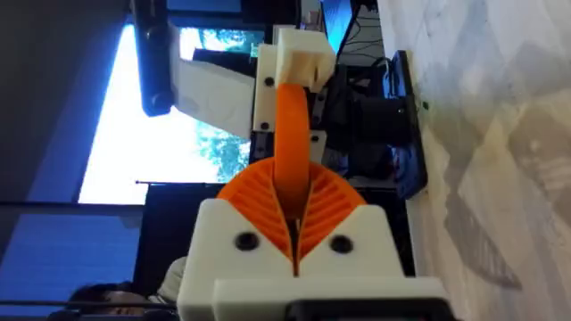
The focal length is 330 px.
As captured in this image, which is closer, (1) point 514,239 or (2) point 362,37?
(1) point 514,239

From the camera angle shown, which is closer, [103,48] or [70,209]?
[70,209]

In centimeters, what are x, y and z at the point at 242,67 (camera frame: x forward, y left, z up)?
(32.9, 4.8, 8.9)

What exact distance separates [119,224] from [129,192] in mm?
255

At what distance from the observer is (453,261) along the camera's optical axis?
0.316 metres

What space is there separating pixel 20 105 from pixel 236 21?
1.874 metres

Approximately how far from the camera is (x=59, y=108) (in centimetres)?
261.0

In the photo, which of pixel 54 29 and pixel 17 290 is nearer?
pixel 17 290

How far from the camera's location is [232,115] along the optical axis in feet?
1.001

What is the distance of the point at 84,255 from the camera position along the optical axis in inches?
88.00

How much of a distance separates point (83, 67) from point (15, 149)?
2.740 ft

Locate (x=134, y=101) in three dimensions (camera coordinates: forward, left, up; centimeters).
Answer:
(274.9, 131.0, 45.9)

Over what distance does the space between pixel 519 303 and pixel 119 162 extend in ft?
9.062

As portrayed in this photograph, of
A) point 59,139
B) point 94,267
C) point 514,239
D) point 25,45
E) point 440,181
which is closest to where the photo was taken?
point 514,239

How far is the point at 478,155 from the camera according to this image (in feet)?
0.927

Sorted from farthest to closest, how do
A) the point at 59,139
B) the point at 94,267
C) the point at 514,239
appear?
the point at 59,139 → the point at 94,267 → the point at 514,239

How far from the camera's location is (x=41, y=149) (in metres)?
2.480

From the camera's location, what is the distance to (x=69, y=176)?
95.85 inches

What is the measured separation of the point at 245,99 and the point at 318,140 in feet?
0.245

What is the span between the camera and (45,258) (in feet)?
7.242

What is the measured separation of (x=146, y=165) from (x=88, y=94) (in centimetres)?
79.6

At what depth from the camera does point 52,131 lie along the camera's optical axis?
2537 millimetres

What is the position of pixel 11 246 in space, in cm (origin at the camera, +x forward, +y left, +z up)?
(221.4, 189.5, -62.1)
